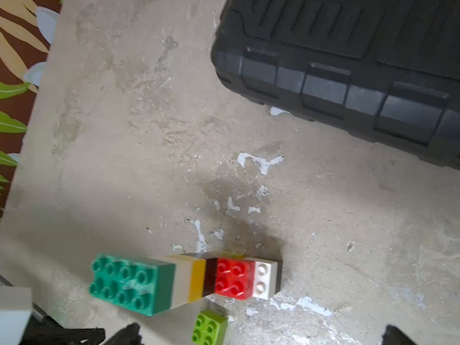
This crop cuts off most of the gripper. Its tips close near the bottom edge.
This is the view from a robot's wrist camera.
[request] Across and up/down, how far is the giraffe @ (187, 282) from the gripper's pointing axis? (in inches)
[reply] Left 2.3 inches, down 2.3 inches.
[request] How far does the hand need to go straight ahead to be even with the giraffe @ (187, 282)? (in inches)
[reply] 3.6 inches.
